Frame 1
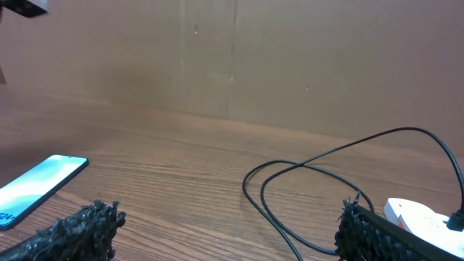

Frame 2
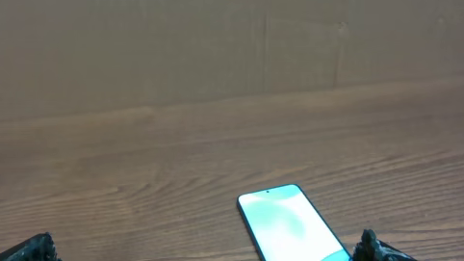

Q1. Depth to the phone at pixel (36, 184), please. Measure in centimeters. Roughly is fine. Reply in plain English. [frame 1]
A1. The camera is 36 cm from the phone at pixel (36, 184).

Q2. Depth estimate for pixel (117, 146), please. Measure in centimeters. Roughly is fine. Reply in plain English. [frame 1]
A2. That's 49 cm.

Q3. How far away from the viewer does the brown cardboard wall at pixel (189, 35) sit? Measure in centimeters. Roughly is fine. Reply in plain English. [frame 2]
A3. Roughly 57 cm from the viewpoint.

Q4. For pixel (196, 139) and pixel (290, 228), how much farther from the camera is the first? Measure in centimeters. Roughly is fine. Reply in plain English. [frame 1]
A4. About 21 cm.

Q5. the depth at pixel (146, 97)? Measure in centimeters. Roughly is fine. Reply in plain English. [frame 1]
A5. Roughly 70 cm.

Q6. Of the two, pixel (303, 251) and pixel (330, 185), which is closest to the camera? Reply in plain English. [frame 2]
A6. Pixel (303, 251) is the nearer one.

